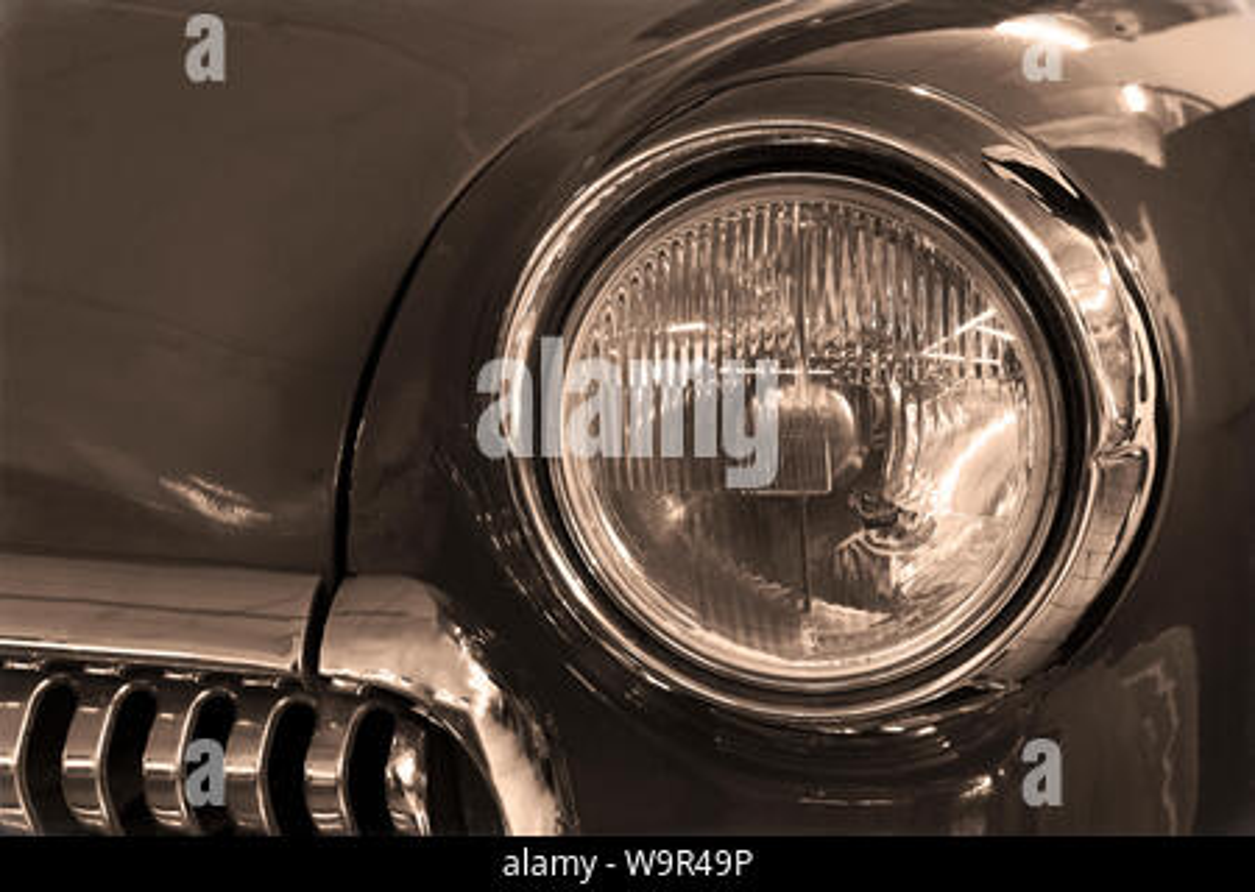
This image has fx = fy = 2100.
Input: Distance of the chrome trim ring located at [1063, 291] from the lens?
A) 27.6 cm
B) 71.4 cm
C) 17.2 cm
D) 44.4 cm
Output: B) 71.4 cm
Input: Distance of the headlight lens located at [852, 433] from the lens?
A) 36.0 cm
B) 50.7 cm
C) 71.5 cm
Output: C) 71.5 cm
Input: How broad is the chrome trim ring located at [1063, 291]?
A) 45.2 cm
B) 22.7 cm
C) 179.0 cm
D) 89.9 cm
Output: B) 22.7 cm
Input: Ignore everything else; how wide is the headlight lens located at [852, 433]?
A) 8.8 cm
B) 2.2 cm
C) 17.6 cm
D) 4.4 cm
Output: C) 17.6 cm
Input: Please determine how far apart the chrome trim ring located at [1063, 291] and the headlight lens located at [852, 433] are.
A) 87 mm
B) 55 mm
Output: A) 87 mm
